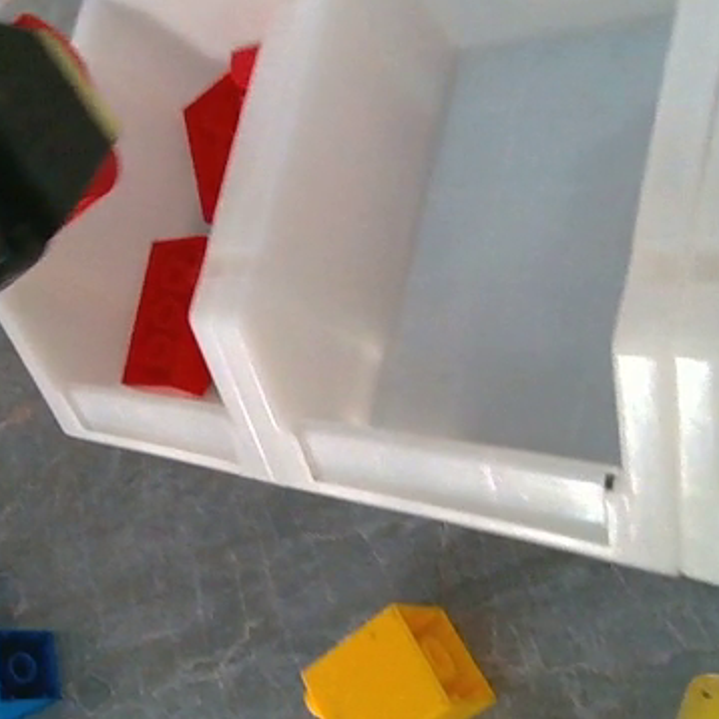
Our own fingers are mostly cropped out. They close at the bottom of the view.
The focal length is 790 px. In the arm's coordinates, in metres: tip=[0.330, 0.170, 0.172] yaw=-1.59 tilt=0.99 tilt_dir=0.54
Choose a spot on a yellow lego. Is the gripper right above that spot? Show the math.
Yellow lego: pixel (398, 685)
Spot straight below the gripper: (643, 698)
Gap right in the picture ≈ -0.055 m
Gap up in the picture ≈ 0.003 m
Picture right, in the arm's axes = (cos(yaw), sin(yaw)) = (cos(-1.59), sin(-1.59)) = (-0.019, -1.000)
Picture up, in the arm's axes = (-sin(yaw), cos(yaw)) = (1.000, -0.019)
Move = gap right × picture right + gap up × picture up = -0.055 × (-0.019, -1.000) + 0.003 × (1.000, -0.019) = (0.004, 0.055) m
Target = tip + move = (0.330, 0.170) + (0.004, 0.055) = (0.334, 0.225) m
Length of the move = √(0.004² + 0.055²) = 0.055 m
Lined up (within 0.02 m)? 0.055 ≥ 0.02, so no
